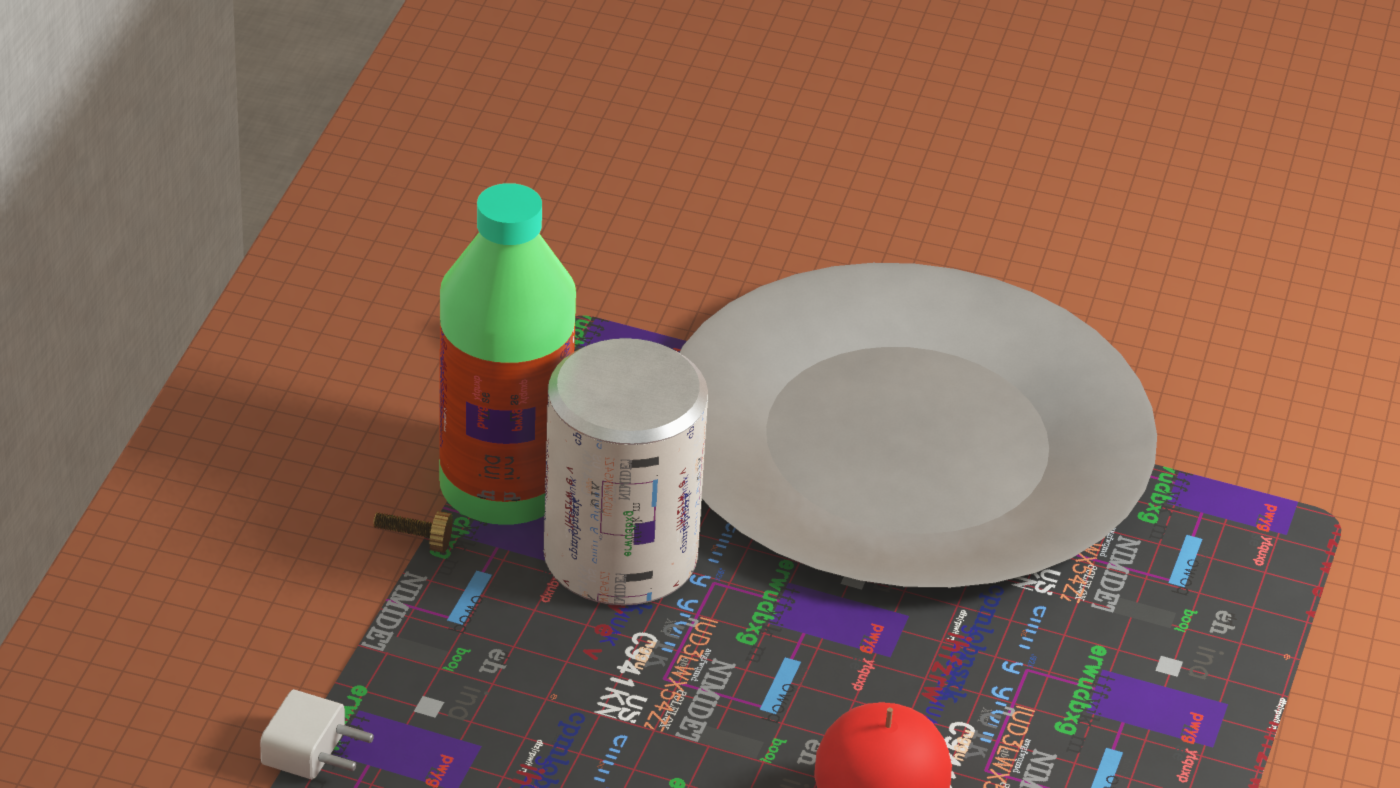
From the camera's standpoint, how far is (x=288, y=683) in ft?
5.59

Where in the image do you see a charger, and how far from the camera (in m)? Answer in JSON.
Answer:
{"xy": [307, 735], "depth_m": 1.649}

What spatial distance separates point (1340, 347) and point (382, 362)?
0.50 m

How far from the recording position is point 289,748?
164.5 cm

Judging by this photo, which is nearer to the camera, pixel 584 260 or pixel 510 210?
pixel 510 210

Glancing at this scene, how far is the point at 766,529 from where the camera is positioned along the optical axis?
1774mm

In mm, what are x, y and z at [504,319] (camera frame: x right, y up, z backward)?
(-91, 35, -1711)

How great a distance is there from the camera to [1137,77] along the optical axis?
2.10 metres

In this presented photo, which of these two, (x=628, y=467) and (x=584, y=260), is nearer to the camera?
(x=628, y=467)

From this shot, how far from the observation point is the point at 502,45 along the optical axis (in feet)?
6.88

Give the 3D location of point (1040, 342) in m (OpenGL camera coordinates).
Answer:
(0.175, 0.026, -1.896)

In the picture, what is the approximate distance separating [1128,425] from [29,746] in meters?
0.57

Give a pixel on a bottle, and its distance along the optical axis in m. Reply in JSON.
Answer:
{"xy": [501, 359], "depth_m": 1.722}

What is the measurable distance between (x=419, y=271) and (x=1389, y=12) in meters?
0.62

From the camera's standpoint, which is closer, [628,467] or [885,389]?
[628,467]

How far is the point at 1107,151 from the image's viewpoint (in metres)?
2.05

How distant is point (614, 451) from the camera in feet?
5.52

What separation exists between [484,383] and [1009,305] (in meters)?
0.32

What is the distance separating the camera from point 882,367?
1.89m
